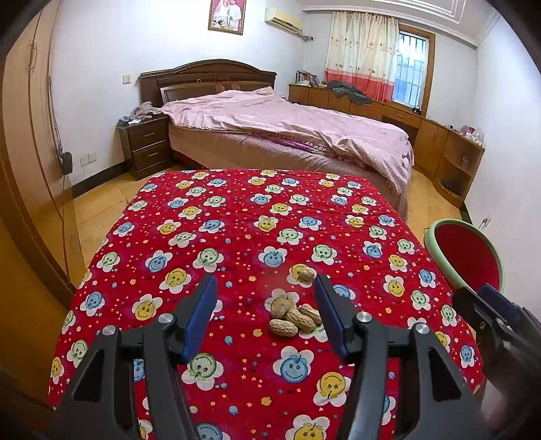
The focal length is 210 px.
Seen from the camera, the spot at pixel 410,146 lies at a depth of 175.7 cm.
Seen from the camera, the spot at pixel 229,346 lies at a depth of 17.6 cm.
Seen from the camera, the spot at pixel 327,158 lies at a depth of 92.5 cm.
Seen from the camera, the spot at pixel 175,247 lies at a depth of 27.4 cm.
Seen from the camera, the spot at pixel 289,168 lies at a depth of 103.7 cm.
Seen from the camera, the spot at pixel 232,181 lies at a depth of 44.0 cm.
